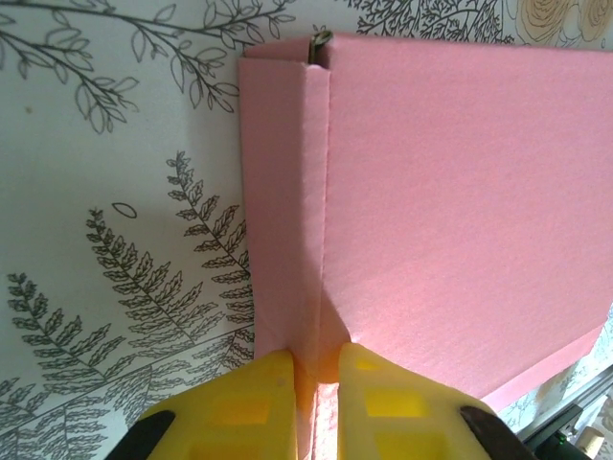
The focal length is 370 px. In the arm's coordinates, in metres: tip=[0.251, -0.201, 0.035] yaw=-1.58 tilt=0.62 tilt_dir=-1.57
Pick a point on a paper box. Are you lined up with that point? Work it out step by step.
Paper box: at (428, 179)
Going straight down, the gripper lands at: (316, 367)
Offset right in the picture ≈ 0.028 m
Offset up in the picture ≈ 0.045 m
Picture right, in the arm's axes = (cos(yaw), sin(yaw)) = (cos(-1.58), sin(-1.58)) = (-0.009, -1.000)
Picture up, in the arm's axes = (-sin(yaw), cos(yaw)) = (1.000, -0.009)
Move = offset right * picture right + offset up * picture up = 0.028 * (-0.009, -1.000) + 0.045 * (1.000, -0.009) = (0.045, -0.028) m
New position = tip + move = (0.251, -0.201) + (0.045, -0.028) = (0.296, -0.229) m
Length of the move = sqrt(0.045^2 + (-0.028)^2) = 0.053 m
Lined up (within 0.02 m)? 0.053 >= 0.02, so no
